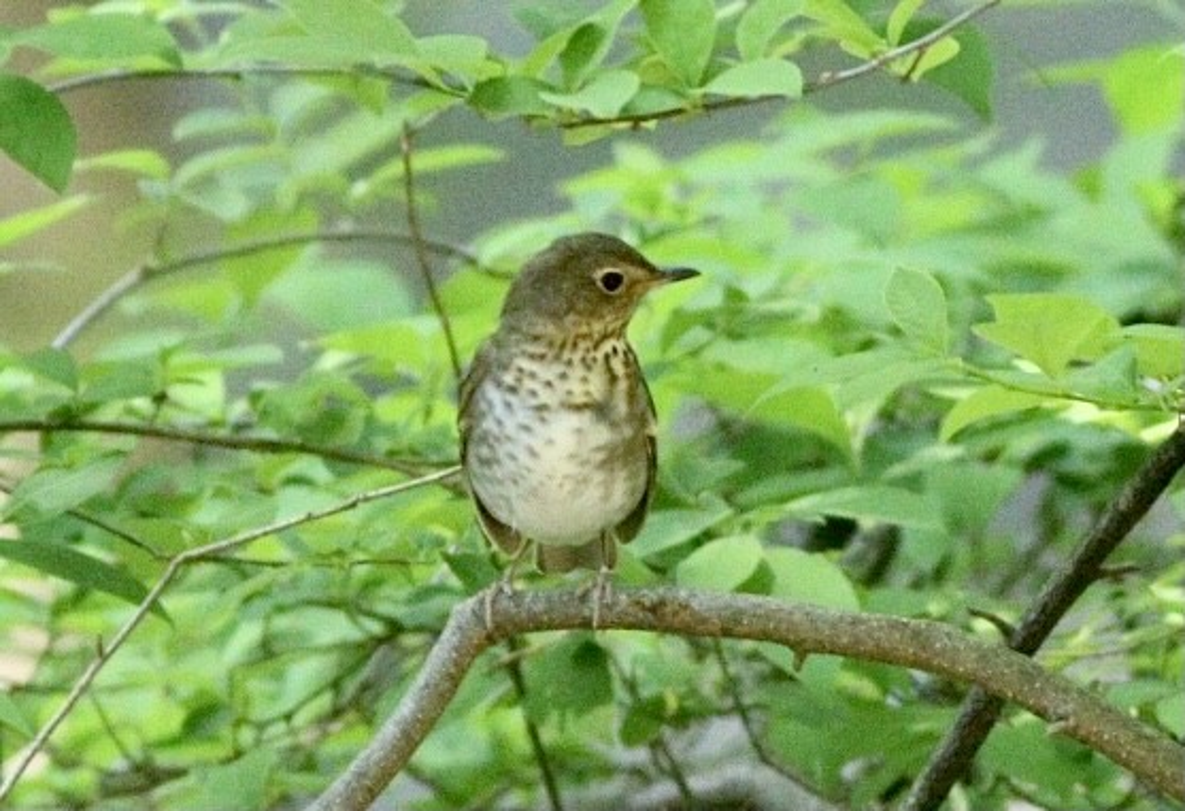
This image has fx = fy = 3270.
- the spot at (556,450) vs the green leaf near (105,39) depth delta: 0.145 metres
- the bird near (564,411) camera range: 0.992 metres
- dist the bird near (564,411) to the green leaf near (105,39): 0.214 metres
